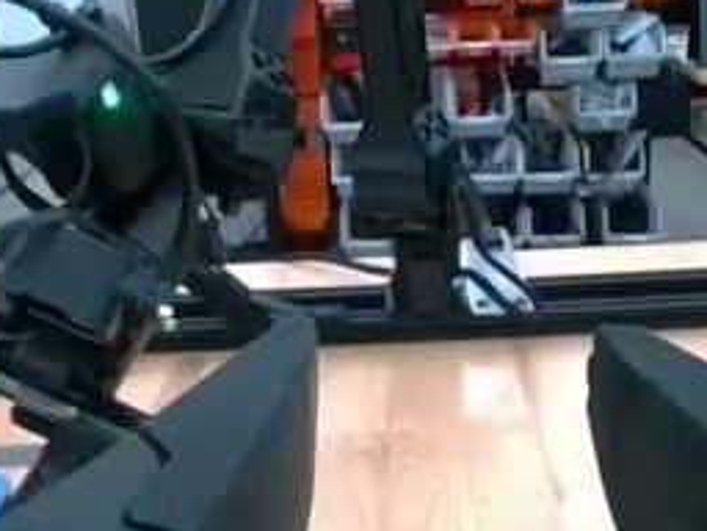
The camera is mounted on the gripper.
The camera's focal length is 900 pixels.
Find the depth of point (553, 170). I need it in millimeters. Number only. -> 2284
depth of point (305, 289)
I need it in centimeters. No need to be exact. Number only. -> 76
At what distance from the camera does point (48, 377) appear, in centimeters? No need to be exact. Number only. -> 37
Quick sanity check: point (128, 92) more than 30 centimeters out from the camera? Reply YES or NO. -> YES.
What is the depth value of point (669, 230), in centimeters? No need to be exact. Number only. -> 286
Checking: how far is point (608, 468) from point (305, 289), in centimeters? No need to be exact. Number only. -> 66
